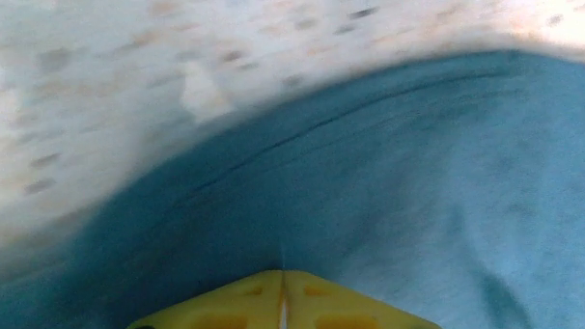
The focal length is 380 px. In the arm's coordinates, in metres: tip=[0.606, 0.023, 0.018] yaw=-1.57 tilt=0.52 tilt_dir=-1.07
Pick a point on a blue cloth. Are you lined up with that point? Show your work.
Blue cloth: pixel (423, 185)
Going straight down, the gripper lands at: (281, 288)
Error right in the image ≈ 0.044 m
Error up in the image ≈ 0.021 m
Image right, in the arm's axes = (cos(yaw), sin(yaw)) = (cos(-1.57), sin(-1.57)) = (0.001, -1.000)
Image up, in the arm's axes = (-sin(yaw), cos(yaw)) = (1.000, 0.001)
Move = error right * image right + error up * image up = 0.044 * (0.001, -1.000) + 0.021 * (1.000, 0.001) = (0.021, -0.044) m
Goal = tip + move = (0.606, 0.023) + (0.021, -0.044) = (0.627, -0.021) m
Length of the move = sqrt(0.021^2 + (-0.044)^2) = 0.049 m
Lined up (within 0.02 m)? 0.049 >= 0.02, so no
